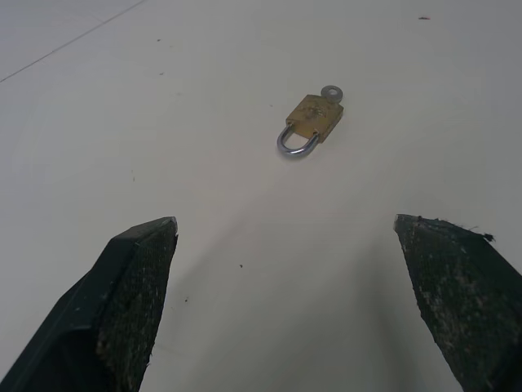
Input: Determine whether the brass padlock at column 316, row 116 is wider than 50 millimetres.
A: No
B: Yes
Output: A: No
